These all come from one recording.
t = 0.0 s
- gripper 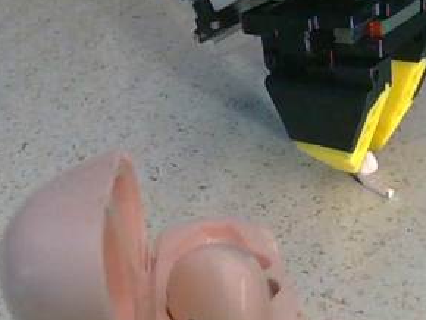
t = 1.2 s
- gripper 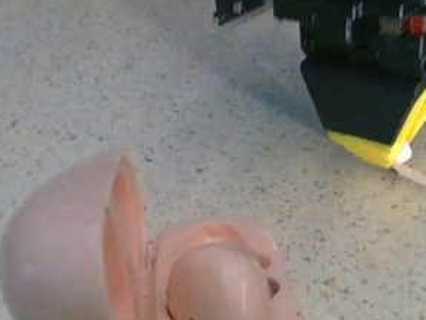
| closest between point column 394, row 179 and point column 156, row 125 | Point column 394, row 179. |
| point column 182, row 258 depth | 7cm. |
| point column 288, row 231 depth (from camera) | 28cm. |
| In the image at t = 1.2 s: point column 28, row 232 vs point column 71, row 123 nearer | Point column 28, row 232. |
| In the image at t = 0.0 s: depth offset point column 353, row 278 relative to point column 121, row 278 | 21cm. |
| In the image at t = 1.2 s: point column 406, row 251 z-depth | 27cm. |
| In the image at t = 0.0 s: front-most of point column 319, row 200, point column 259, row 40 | Point column 319, row 200. |
